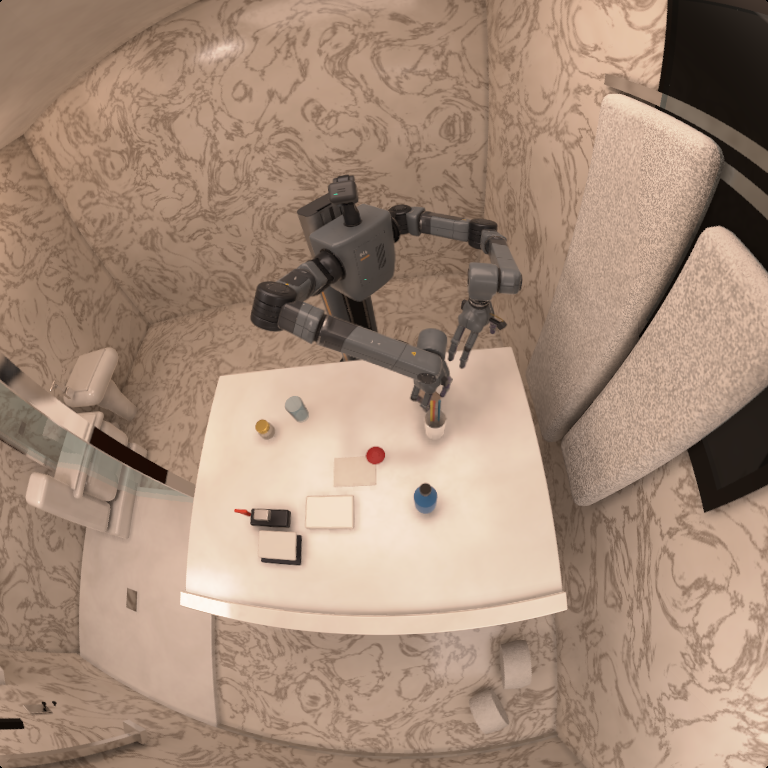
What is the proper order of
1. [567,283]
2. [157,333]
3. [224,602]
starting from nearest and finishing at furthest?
1. [224,602]
2. [567,283]
3. [157,333]

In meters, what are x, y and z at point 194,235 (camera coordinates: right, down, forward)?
(-1.607, -1.259, 2.246)

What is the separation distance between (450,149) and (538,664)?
3233mm

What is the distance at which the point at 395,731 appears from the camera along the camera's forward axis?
1052 mm

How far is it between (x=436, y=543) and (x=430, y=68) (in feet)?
7.99

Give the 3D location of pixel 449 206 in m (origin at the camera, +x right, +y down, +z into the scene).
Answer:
(0.501, -1.358, 2.211)

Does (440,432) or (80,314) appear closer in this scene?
(440,432)

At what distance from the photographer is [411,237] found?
2.46 metres

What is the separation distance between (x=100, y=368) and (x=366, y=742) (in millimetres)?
3106

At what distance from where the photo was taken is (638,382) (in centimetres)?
68.3

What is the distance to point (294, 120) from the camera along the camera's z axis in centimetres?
158.4

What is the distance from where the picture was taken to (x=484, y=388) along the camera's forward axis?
3.723 feet

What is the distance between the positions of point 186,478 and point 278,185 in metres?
2.25

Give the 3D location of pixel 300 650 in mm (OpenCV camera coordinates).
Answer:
(-473, 1510, 1373)

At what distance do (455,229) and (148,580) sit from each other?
2.77 meters

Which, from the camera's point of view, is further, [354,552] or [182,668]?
[182,668]

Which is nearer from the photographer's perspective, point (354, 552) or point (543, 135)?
point (354, 552)

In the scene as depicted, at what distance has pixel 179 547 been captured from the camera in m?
1.71

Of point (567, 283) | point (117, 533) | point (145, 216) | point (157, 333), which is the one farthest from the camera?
point (157, 333)

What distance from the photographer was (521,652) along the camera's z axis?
3.546 ft

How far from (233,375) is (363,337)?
82.3 cm

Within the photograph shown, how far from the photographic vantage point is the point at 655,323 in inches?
23.24

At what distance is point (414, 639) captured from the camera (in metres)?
1.37
